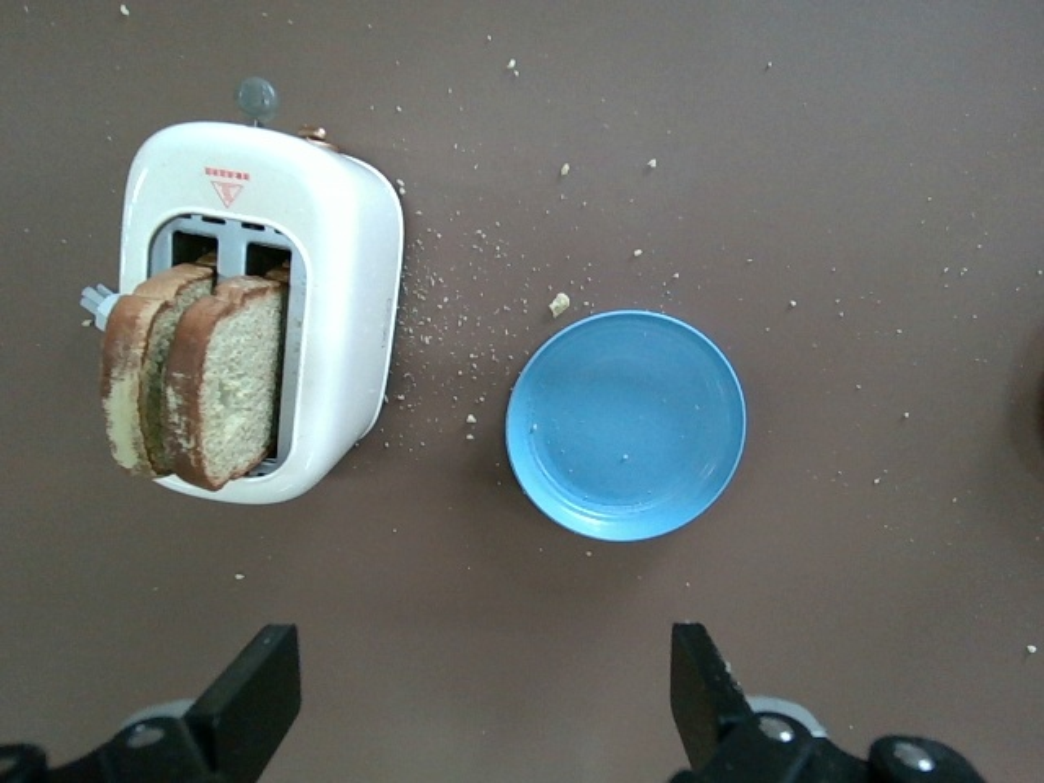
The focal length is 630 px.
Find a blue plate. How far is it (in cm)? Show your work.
Pixel: (625, 411)
Edge pixels: (506, 425), (744, 425)
Size in pixels = 744 - 506 = 238 px
Physical size ~ 19.5 cm
Distance from the camera = focal length * physical size / size in pixels = 630 * 19.5 / 238 = 51.6 cm
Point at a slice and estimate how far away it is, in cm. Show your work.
Pixel: (225, 349)
Edge pixels: (210, 488), (234, 277)
Size in pixels = sqrt((234 - 210)**2 + (488 - 277)**2) = 212 px
Physical size ~ 10.9 cm
Distance from the camera = focal length * physical size / size in pixels = 630 * 10.9 / 212 = 32.4 cm
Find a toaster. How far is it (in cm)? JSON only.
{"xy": [258, 196], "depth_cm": 33.9}
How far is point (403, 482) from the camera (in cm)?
55.1
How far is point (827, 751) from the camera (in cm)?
10.1
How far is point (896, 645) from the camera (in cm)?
59.7
